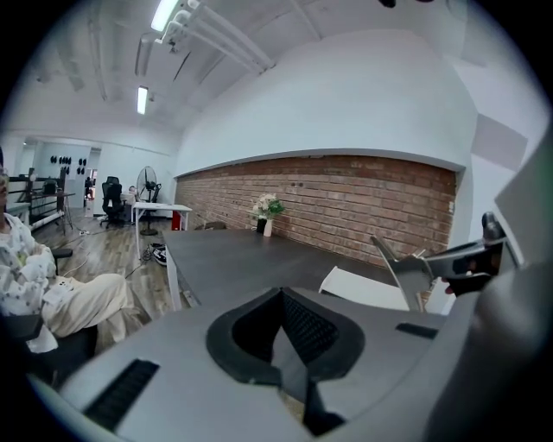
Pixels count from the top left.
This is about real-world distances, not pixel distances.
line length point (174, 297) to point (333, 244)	114.3 cm
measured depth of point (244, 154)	122.7 cm
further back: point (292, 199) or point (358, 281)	Point (292, 199)
